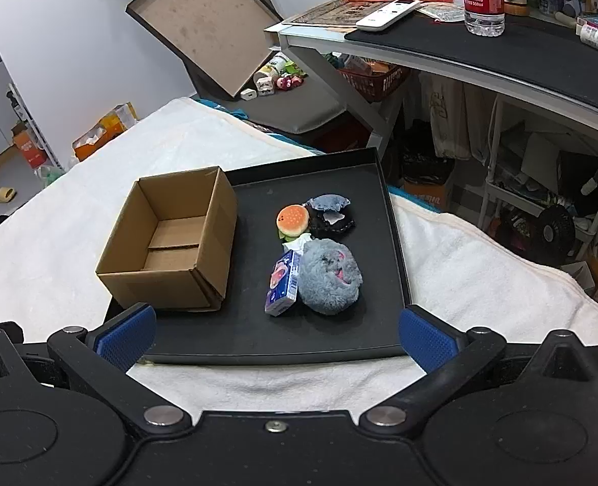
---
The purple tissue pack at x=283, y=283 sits 17.9in from the camera.
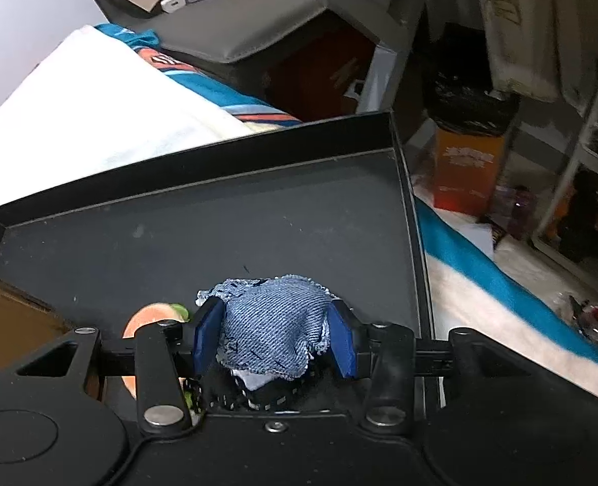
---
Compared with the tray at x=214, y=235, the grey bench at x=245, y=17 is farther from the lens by 7.4in.
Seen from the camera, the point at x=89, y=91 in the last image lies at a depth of 15.7in.
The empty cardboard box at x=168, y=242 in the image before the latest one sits 23.1in from the camera.
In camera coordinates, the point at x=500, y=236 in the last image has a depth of 25.8in.
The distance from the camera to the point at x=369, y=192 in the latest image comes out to 8.7in.
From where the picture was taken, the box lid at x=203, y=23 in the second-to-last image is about 36.6in away.
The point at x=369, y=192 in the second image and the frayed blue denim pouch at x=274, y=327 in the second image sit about 4.8in from each other.
